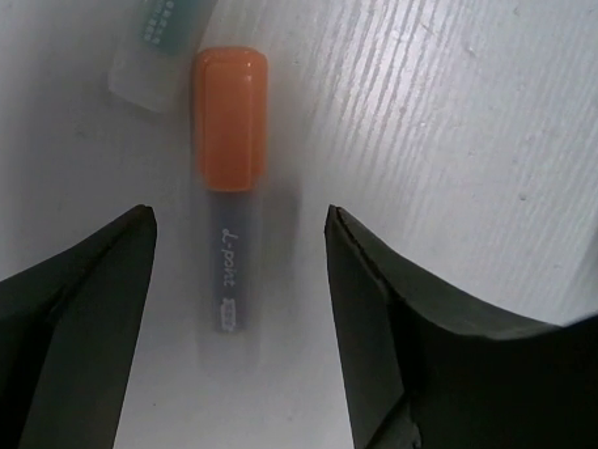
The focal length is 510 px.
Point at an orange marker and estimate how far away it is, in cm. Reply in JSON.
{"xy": [229, 75], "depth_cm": 15.9}
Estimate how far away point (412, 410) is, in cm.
7.0
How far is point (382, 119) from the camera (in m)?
0.177
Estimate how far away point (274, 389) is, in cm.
20.0
